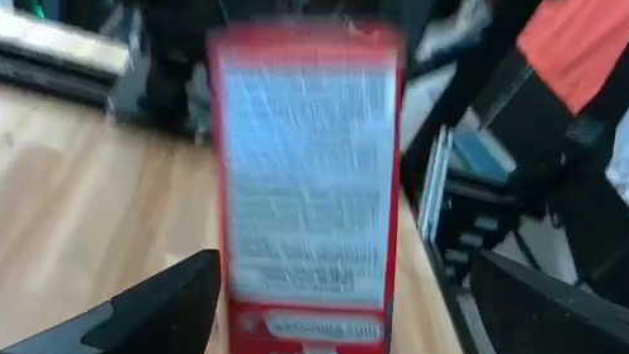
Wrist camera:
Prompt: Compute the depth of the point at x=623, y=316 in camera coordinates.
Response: The z-distance from the camera to the point at x=623, y=316 is 6.9 cm.

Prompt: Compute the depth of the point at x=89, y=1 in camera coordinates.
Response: The z-distance from the camera to the point at x=89, y=1 is 182.1 cm.

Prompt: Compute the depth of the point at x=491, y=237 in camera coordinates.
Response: The z-distance from the camera to the point at x=491, y=237 is 72.8 cm.

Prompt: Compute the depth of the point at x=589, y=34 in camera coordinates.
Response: The z-distance from the camera to the point at x=589, y=34 is 279.8 cm.

